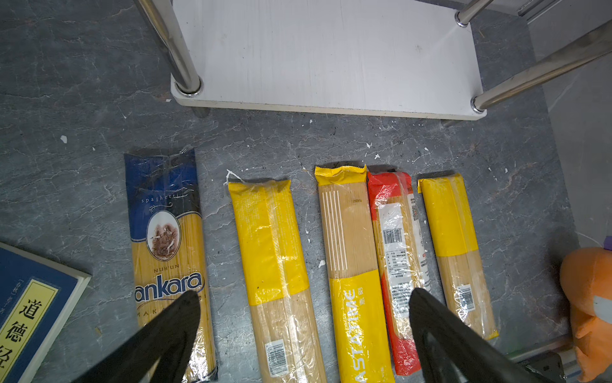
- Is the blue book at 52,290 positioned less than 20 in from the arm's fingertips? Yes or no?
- yes
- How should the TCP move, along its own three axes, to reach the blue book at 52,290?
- 10.9 in to the left, 4.6 in down, 4.0 in forward
